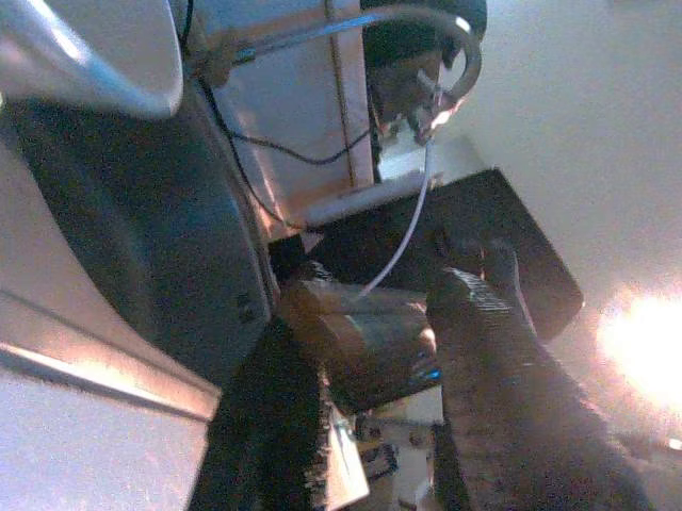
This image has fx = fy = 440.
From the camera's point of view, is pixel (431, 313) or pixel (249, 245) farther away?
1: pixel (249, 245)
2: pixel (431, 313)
1
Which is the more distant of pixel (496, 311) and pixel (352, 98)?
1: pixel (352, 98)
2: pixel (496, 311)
1
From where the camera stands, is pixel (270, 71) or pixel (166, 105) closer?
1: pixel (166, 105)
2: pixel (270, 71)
1
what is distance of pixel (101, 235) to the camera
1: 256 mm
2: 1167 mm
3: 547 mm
3
